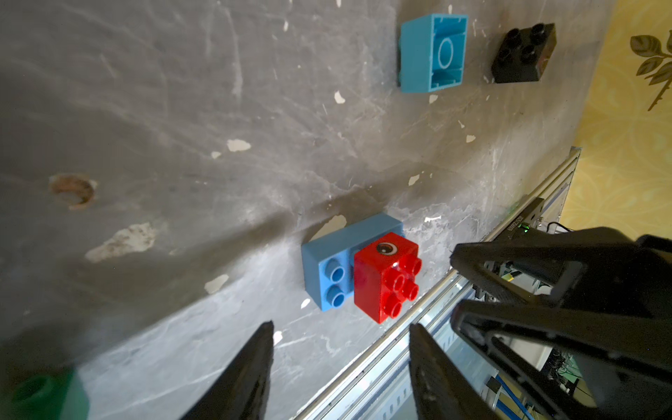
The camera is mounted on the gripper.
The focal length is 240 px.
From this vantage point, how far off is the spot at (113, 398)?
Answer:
Roughly 9.6 cm
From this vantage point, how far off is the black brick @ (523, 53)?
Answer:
Roughly 18.2 cm
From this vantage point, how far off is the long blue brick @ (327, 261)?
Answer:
Roughly 12.0 cm
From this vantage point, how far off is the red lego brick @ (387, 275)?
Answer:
Roughly 11.4 cm
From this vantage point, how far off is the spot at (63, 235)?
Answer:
Roughly 7.4 cm
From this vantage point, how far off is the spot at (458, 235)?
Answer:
Roughly 25.2 cm
